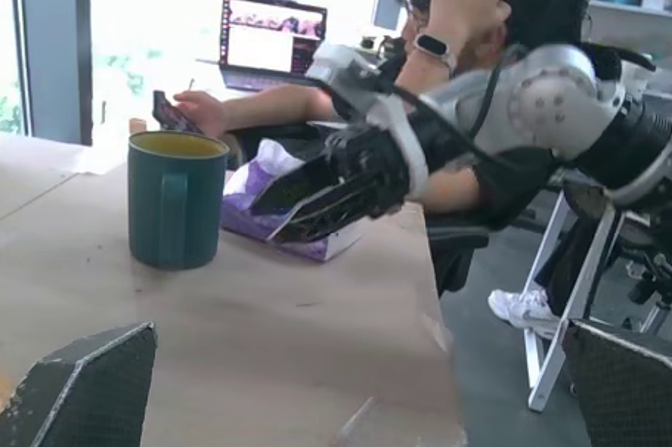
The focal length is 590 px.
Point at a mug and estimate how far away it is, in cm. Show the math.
Pixel: (175, 170)
Opposite edges: (129, 200), (220, 200)
Size in pixels = 220 - 129 = 91 px
True size ≈ 6.5 cm
Distance = focal length × true size / size in pixels = 590 × 6.5 / 91 = 42.1 cm
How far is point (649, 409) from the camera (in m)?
0.076
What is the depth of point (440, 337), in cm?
40.7
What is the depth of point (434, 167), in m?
0.384
